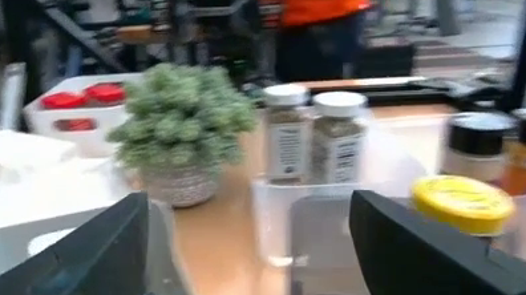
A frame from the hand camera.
Does the small jar @ (339, 124) lie closer than 60cm to the tips of the claw?
Options: No | Yes
Yes
The gripper needs to line up with the lid @ (457, 199); what side-to-side move does that take?
Options: left: 13cm | right: 13cm
right: 13cm
Along the direction of approach, how far does the lid @ (457, 199) lie ahead of the tips?
Options: 12cm | 6cm | 3cm | 1cm
12cm
